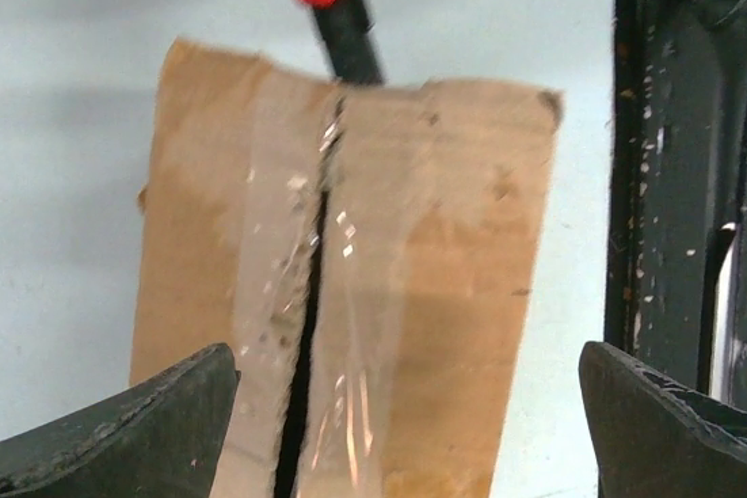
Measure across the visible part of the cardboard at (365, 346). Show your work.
True size ≈ 13.8 cm
Edges: (137, 317), (515, 365)
Size in the image = √((515 − 137)² + (365 − 317)²) = 381 px
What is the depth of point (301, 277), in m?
0.185
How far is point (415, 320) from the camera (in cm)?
18.7
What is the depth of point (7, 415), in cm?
48.8
